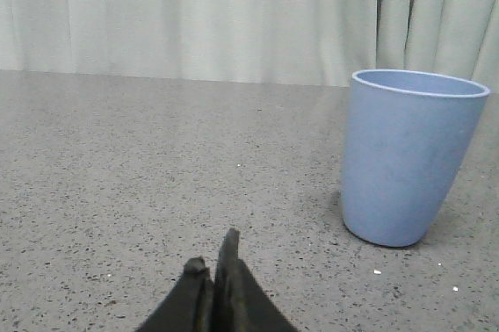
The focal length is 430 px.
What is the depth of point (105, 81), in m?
0.711
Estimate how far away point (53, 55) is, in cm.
73.4
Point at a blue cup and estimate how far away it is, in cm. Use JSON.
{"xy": [411, 122], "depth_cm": 24.1}
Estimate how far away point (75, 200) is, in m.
0.327
